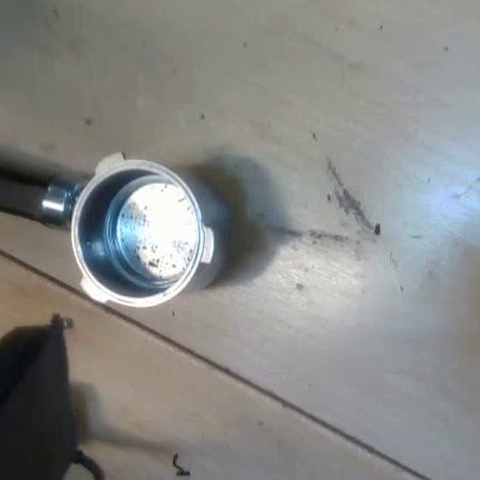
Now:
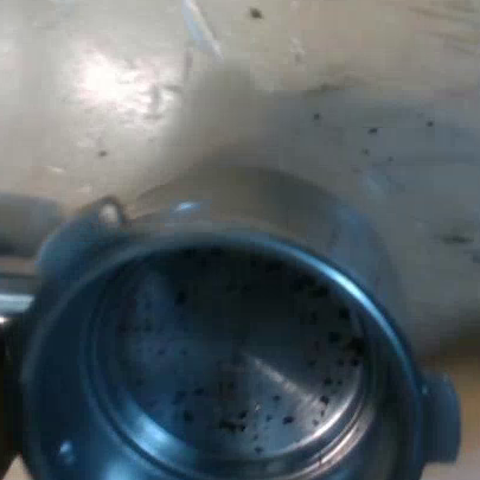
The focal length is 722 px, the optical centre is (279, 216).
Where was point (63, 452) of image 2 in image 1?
[85, 244]
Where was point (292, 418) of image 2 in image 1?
[175, 265]
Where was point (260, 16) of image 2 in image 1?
[204, 116]
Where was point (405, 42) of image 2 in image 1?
[251, 133]
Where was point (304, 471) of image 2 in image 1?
[171, 285]
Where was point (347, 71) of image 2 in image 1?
[230, 141]
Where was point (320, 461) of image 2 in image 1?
[178, 282]
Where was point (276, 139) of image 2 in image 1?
[202, 164]
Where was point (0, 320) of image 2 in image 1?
[81, 209]
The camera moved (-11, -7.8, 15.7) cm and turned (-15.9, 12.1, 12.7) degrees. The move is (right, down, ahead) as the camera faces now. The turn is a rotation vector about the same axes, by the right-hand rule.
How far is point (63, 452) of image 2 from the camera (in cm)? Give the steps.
Same point in image 1: (85, 244)
Lens distortion: small
Corrected for the turn = (85, 244) rotated by (15.9, -12.1, -12.7) degrees = (-108, 101)
Parallax in y = 101 - 452 = -351 px
Pixels from centre = 101 - 216 = -115 px
Depth = (focal length * move down - pixels from centre * move ahead) / parallax = (722 * (-7.8) - (-115) * 15.7) / (-351) = (-5631.6 - (-1805.5)) / (-351) = -3826.1 / (-351) = 10.9 cm
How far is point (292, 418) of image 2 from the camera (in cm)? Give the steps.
Same point in image 1: (175, 265)
Lens distortion: small
Corrected for the turn = (175, 265) rotated by (15.9, -12.1, -12.7) degrees = (1, 102)
Parallax in y = 102 - 418 = -316 px
Pixels from centre = 102 - 216 = -114 px
Depth = (focal length * move down - pixels from centre * move ahead) / parallax = (722 * (-7.8) - (-114) * 15.7) / (-316) = (-5631.6 - (-1789.8)) / (-316) = -3841.8 / (-316) = 12.2 cm
